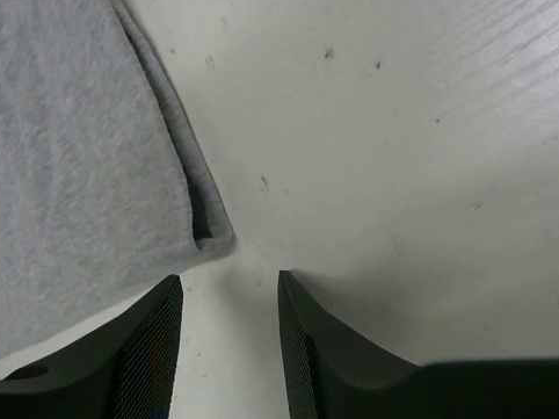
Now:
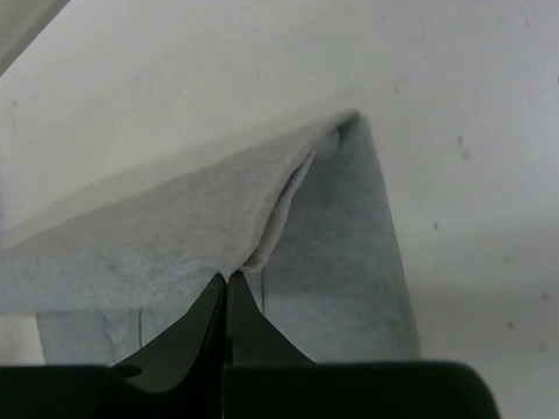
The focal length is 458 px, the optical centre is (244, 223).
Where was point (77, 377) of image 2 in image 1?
on the gripper
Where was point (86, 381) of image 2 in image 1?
on the gripper
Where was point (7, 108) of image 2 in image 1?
out of view
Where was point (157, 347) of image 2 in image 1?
on the gripper
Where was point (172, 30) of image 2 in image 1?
out of view
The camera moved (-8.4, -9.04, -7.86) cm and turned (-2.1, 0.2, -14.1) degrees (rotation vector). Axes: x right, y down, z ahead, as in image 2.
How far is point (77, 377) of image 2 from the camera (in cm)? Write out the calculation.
Same point in image 1: it moves with the camera, so can't triangulate
Estimated depth ≈ 3.4 cm
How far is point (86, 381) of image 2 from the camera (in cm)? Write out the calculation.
Same point in image 1: it moves with the camera, so can't triangulate
Estimated depth ≈ 3.3 cm
